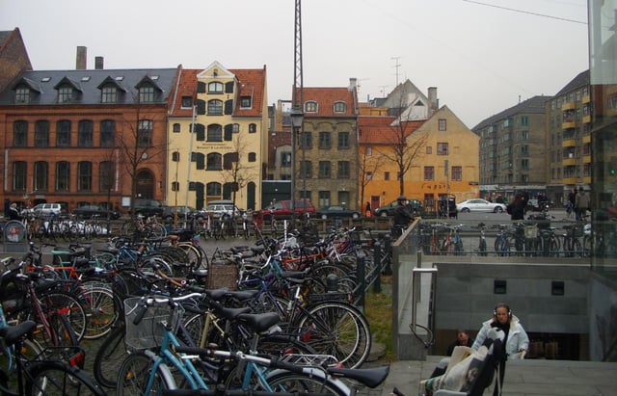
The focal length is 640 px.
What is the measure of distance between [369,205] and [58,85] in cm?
2836

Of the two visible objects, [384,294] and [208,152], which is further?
[208,152]

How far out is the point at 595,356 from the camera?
12797mm

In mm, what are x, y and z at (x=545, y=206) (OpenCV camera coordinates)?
(15366, 563, 41875)

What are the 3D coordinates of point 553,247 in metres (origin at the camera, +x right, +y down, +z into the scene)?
(6.44, 1.29, 16.94)

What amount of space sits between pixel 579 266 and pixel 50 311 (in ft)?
45.0

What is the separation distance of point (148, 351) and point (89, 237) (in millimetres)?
23194

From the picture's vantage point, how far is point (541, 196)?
48.9 meters

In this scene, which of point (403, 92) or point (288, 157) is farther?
point (403, 92)

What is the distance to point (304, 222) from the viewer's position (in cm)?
2222

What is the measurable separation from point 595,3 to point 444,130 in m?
49.0

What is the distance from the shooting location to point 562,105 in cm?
7869

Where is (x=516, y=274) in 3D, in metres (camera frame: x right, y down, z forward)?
(5.46, 2.00, 16.94)

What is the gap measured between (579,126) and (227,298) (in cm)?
7750

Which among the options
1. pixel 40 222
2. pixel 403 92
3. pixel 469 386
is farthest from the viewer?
pixel 403 92

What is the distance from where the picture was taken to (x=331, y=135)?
58.1m

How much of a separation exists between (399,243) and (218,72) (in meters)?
48.9

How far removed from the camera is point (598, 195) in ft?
39.8

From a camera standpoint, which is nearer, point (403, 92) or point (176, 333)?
point (176, 333)

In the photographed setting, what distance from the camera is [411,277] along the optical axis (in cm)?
955

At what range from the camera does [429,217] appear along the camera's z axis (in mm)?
42062

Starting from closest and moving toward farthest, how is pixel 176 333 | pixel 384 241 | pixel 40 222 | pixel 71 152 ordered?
pixel 176 333
pixel 384 241
pixel 40 222
pixel 71 152

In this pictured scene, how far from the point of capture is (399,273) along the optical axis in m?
8.09
